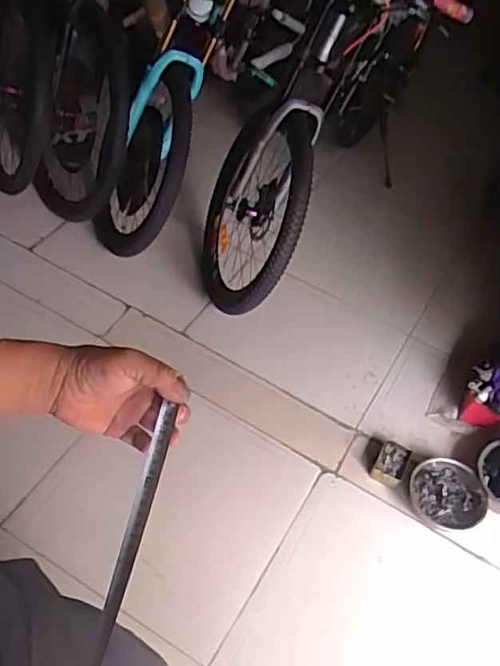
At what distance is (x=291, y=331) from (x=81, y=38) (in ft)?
3.348

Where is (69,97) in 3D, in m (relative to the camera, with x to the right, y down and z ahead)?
(-0.529, -0.677, 1.826)

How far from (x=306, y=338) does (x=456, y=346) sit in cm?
46.2

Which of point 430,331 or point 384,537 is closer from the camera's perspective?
point 384,537

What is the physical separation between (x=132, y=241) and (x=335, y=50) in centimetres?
80.4

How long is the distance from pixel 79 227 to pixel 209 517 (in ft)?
3.413

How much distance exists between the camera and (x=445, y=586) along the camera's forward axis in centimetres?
142.8

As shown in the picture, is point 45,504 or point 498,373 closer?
point 45,504

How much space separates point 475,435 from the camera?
5.409ft

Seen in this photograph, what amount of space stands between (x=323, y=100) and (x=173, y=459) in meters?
1.011

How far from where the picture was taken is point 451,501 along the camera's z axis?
5.004 feet

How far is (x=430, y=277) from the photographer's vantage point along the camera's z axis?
2005 millimetres

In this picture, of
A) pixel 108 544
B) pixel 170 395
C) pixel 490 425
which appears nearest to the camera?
pixel 170 395

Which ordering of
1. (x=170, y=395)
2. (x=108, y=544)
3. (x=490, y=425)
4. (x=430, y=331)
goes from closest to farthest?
1. (x=170, y=395)
2. (x=108, y=544)
3. (x=490, y=425)
4. (x=430, y=331)

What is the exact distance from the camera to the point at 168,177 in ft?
5.819

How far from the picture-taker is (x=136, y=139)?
1.848 m

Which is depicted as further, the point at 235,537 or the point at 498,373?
the point at 498,373

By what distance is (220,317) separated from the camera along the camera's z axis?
1876mm

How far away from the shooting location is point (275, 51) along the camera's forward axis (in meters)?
2.236

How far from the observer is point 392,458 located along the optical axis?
1604mm

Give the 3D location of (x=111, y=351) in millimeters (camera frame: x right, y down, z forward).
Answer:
(-130, 21, 564)

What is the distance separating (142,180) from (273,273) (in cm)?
48.3

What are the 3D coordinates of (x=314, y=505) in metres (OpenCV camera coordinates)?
(0.169, 0.460, 1.551)
